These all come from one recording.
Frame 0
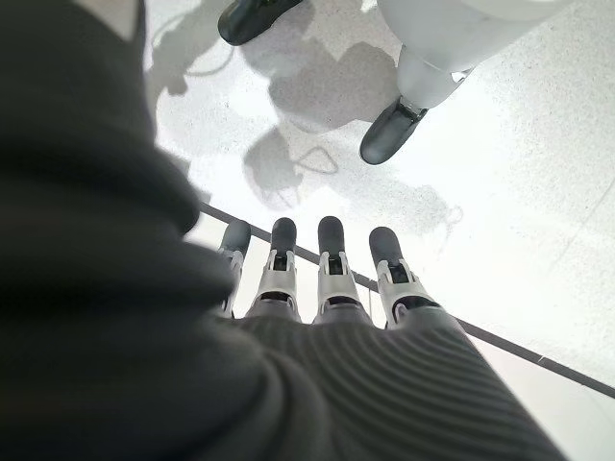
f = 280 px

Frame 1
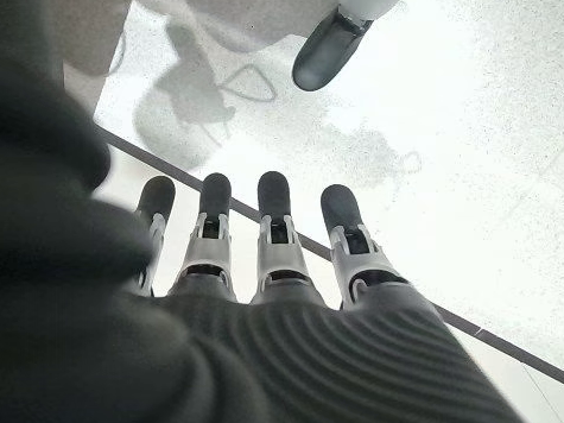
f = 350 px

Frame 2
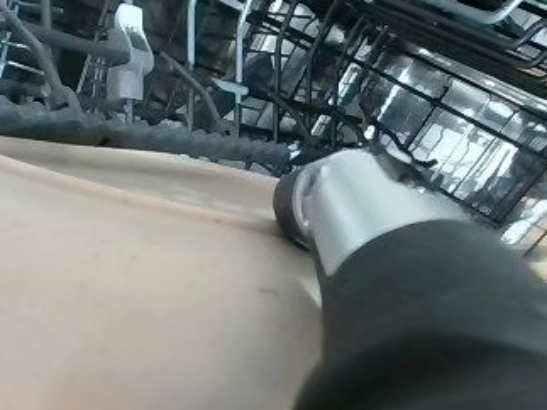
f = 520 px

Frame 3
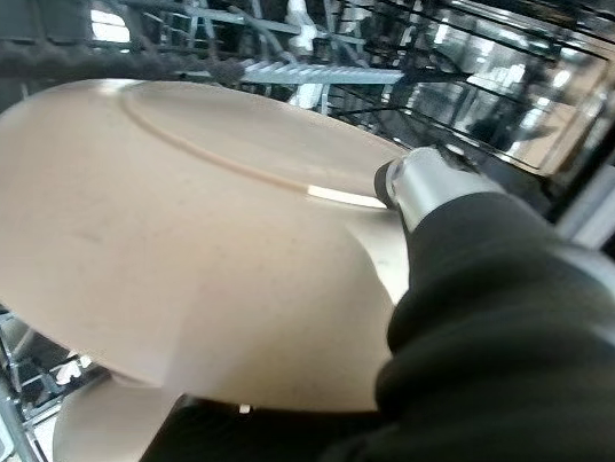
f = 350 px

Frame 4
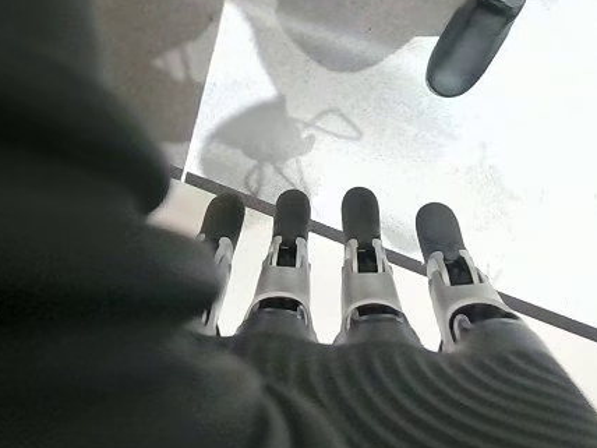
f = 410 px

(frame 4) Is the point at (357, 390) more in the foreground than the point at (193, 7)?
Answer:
yes
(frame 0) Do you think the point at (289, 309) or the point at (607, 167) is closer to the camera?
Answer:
That's the point at (289, 309).
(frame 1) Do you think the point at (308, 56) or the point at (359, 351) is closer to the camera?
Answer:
The point at (359, 351) is nearer the lens.
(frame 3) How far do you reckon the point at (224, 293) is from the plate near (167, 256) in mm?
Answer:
Somewhere around 16 mm.
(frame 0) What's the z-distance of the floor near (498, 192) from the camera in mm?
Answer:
It's 525 mm away.
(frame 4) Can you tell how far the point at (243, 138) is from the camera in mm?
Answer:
Its depth is about 589 mm.
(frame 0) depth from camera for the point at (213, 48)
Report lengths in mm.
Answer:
I'd say 578 mm.
